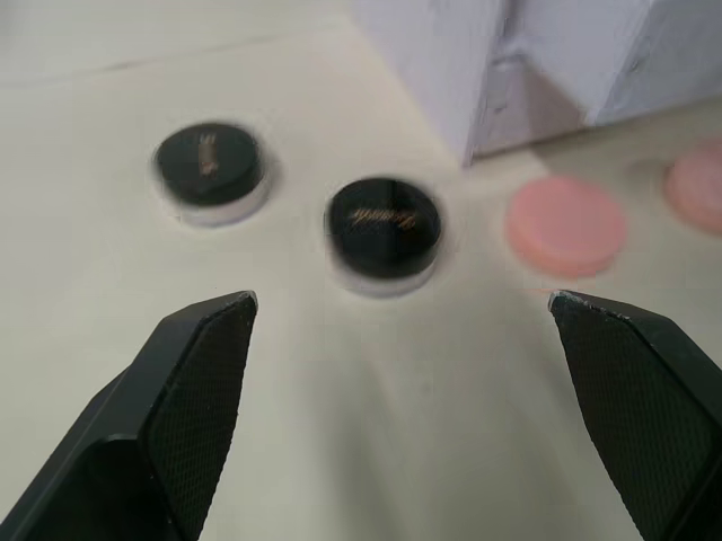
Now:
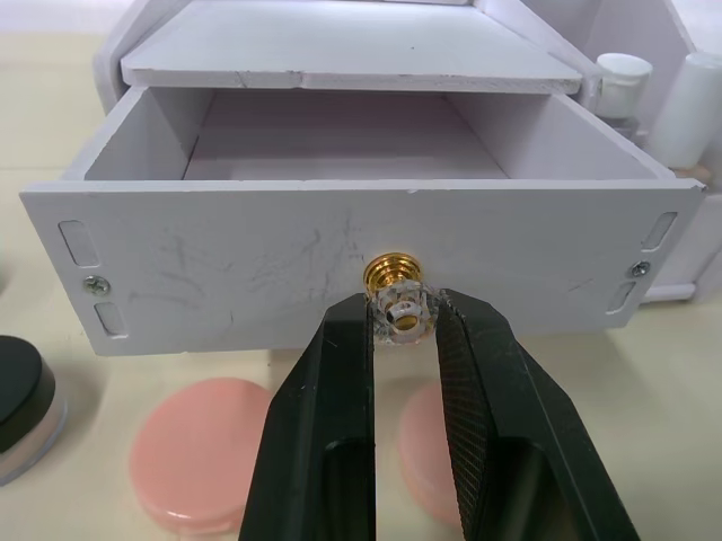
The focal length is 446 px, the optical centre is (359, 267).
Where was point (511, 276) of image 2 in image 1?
out of view
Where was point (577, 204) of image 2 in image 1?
out of view
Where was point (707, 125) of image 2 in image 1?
out of view
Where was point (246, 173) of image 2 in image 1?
out of view
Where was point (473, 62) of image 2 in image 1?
out of view
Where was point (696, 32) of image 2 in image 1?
out of view
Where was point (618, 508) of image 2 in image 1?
on the gripper
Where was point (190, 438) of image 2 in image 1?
[557, 216]
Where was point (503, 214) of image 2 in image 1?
out of view
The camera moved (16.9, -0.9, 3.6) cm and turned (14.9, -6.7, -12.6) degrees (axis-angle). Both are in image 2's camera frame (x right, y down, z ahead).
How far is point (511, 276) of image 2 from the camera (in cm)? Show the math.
Match in image 1: out of view, so can't triangulate
Estimated depth ≈ 11.0 cm
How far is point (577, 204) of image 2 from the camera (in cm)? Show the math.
Match in image 1: out of view, so can't triangulate
Estimated depth ≈ 9.8 cm
